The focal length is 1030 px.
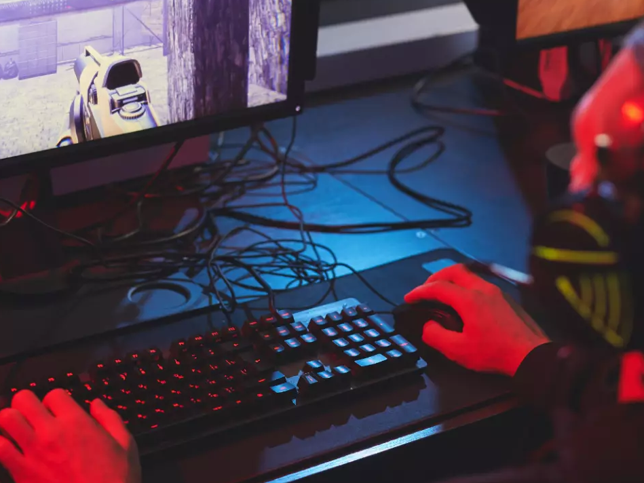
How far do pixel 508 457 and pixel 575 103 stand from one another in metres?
0.84

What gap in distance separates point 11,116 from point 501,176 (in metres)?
0.70

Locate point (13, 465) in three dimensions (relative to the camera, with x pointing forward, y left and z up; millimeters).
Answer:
(825, 244, -178)

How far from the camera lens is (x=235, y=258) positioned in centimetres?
123

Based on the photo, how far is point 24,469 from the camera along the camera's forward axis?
82cm

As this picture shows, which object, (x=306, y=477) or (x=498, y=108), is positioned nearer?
(x=306, y=477)

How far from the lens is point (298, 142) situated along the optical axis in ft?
5.18

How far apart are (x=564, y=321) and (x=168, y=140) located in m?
0.64

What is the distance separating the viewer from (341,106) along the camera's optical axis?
1.73 m

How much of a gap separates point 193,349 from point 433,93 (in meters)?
0.95

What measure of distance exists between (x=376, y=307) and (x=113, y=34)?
40cm

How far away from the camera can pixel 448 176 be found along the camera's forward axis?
1463 millimetres

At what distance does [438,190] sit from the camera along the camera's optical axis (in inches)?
55.9

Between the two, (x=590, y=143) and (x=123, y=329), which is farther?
(x=123, y=329)

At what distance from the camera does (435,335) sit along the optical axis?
3.35ft

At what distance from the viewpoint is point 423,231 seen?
1305mm

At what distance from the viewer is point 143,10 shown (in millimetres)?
1104

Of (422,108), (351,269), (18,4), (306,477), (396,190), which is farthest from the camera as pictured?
(422,108)

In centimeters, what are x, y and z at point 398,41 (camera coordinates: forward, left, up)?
(182, -14, 35)

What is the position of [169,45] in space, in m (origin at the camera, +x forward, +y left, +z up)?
(1.14, 0.17, 0.21)

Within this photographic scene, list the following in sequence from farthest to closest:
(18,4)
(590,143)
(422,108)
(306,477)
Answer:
1. (422,108)
2. (18,4)
3. (306,477)
4. (590,143)

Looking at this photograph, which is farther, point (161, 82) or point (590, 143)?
point (161, 82)

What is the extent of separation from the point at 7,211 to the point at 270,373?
1.31 ft
